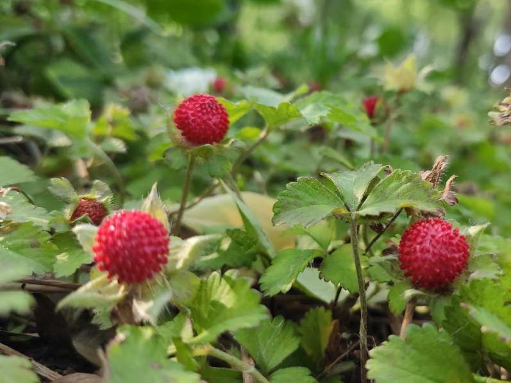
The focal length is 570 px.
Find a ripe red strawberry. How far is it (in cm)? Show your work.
Location: (131, 246)
Endpoints: (94, 252), (169, 239)
Size in the image = √((169 - 94)² + (252 - 239)²) = 76 px
True size ≈ 1.2 cm
Depth = focal length × true size / size in the image = 570 × 1.2 / 76 = 9.0 cm
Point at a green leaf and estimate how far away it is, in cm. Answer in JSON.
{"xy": [423, 369], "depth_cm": 9.0}
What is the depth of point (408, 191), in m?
0.10
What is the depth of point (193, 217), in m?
0.14
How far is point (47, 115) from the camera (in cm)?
12.8
